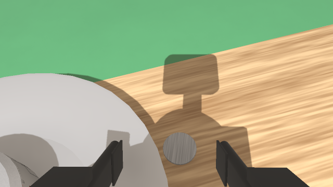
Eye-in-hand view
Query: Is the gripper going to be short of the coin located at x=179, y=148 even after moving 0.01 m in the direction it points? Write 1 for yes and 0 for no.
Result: 1
